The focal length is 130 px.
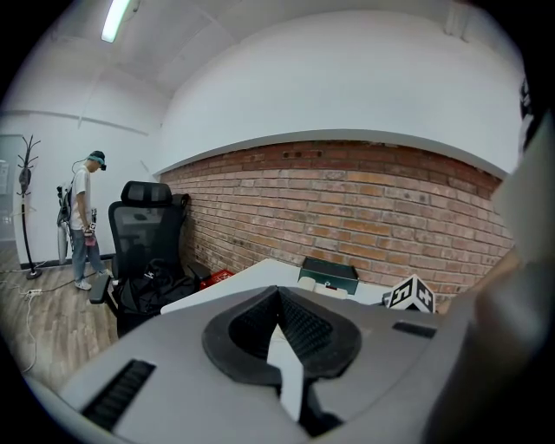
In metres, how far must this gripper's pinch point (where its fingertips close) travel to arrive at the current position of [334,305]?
0.047

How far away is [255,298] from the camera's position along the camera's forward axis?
8.6 centimetres

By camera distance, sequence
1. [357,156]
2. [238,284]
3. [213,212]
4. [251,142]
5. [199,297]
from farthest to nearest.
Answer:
[213,212] > [251,142] > [357,156] > [238,284] > [199,297]

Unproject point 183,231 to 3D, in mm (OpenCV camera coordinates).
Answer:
(-1082, 118, 1320)

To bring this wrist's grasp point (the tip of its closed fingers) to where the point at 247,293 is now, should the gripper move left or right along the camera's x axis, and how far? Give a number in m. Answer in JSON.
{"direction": "left", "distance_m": 0.032}

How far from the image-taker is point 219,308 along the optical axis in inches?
2.78

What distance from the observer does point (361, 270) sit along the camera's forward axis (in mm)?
557

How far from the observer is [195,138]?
93.8 cm

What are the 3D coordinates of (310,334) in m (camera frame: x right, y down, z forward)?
(0.021, 0.070, 0.066)

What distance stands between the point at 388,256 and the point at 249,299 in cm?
69.2

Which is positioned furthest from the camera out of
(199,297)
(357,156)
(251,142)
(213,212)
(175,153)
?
(175,153)

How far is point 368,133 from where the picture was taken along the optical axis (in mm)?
429

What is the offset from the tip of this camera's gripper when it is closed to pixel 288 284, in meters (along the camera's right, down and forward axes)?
(0.039, 0.216, 0.424)

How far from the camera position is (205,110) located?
89.4 cm

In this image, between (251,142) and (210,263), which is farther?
(210,263)

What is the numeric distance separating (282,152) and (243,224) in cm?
53.1

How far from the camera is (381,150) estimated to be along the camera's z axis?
0.494m

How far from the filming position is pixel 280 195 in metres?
0.748

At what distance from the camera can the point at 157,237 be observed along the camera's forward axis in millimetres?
729

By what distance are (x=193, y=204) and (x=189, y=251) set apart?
1.751ft

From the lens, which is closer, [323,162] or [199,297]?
[199,297]

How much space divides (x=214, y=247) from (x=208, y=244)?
0.092 metres

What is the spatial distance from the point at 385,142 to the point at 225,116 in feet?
3.278

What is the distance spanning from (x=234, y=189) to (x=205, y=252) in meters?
0.669

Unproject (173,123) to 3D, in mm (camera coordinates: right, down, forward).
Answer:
(-1473, -1390, 1290)

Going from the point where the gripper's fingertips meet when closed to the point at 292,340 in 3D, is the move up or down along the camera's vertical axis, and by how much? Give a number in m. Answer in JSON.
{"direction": "down", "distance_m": 0.038}

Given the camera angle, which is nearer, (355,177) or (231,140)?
(355,177)
